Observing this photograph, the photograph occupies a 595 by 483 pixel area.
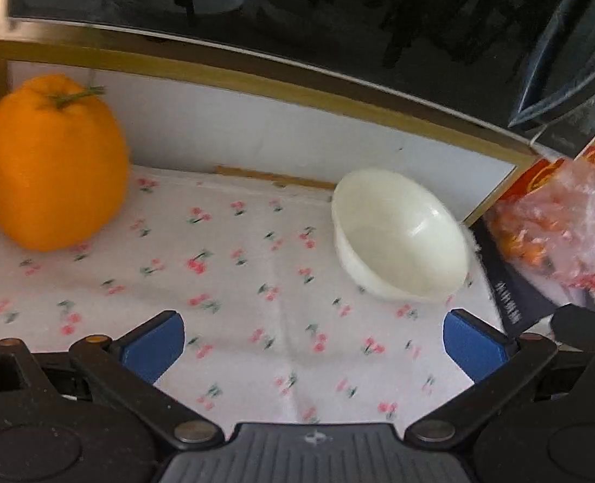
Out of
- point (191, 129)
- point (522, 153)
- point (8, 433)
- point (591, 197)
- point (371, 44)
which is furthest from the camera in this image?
point (591, 197)

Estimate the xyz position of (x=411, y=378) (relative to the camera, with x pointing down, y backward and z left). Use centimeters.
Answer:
(9.6, -26.0, -7.8)

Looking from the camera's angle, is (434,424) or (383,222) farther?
(383,222)

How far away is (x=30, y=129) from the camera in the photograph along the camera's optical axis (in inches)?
6.59

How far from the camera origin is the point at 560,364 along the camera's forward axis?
80 mm

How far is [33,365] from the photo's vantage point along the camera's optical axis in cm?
7.3

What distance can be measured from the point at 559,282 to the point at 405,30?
495mm

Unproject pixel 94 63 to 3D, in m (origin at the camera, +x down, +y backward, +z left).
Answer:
(-0.121, -0.235, 0.142)

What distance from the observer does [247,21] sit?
19.1 cm

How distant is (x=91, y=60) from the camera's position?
23.3 cm

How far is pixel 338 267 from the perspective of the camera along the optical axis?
0.30m

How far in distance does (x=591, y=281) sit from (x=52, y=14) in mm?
722

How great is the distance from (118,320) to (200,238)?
81 millimetres

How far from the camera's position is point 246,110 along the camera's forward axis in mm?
291

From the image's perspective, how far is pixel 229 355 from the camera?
0.23 meters

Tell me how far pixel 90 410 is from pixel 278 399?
17.1cm

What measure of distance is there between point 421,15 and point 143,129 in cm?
20.9

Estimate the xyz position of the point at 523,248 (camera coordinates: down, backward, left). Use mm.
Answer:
(13, -509, -320)

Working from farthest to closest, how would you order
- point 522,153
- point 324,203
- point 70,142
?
1. point 522,153
2. point 324,203
3. point 70,142

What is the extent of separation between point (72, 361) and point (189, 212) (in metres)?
0.20

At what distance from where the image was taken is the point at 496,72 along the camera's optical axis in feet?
0.75

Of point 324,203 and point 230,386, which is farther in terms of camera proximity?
point 324,203

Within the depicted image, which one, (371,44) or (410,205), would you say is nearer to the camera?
(371,44)
